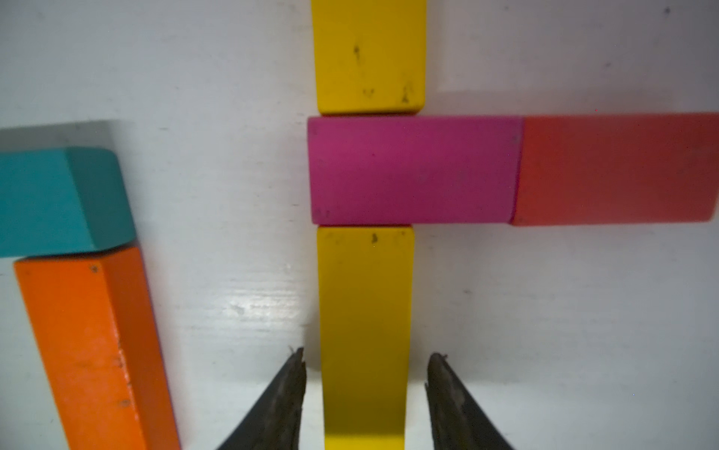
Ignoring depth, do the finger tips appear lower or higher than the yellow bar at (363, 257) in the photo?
The finger tips are lower in the photo.
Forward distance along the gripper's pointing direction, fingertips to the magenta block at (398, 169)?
Roughly 0.4in.
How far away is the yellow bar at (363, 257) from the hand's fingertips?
That's about 1.7in.
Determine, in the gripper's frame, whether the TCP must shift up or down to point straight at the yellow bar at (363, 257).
Move up.
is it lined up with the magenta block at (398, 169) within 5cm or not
no
